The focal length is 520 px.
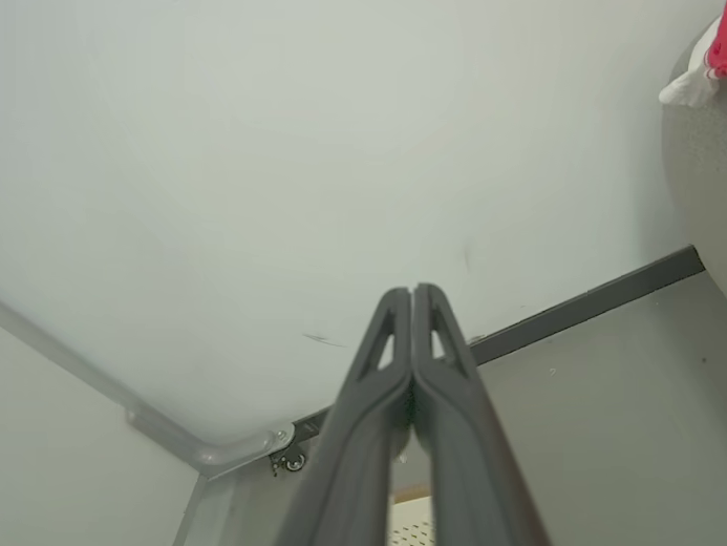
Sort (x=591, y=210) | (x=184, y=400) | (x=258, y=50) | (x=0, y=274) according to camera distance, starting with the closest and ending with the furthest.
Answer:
(x=258, y=50)
(x=591, y=210)
(x=0, y=274)
(x=184, y=400)

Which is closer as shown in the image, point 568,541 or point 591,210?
point 568,541

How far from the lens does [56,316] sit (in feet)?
2.544

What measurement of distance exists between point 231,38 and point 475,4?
9.28 inches

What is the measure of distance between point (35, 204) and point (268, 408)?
455 millimetres

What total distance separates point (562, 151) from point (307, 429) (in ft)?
1.966

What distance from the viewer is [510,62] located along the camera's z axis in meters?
0.504

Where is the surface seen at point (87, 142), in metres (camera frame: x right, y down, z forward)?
(-0.311, -0.148, 0.598)

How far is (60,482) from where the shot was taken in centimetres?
71.8

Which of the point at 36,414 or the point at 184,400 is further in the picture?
the point at 184,400

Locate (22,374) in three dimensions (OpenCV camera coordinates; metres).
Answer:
(-0.483, 0.144, 0.745)

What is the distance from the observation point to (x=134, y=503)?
786 millimetres

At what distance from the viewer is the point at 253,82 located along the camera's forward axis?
0.539m

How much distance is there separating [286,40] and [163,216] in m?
0.273

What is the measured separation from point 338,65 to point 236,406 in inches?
23.19

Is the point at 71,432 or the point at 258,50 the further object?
the point at 71,432

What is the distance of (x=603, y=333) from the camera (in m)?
0.663

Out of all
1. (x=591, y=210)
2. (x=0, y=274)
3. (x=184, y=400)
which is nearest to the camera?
(x=591, y=210)

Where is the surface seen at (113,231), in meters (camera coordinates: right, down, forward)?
(-0.316, -0.053, 0.672)

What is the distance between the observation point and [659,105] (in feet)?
1.687

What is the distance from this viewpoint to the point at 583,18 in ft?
1.549

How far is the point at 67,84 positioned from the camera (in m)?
0.556

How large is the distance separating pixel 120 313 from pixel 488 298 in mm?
525
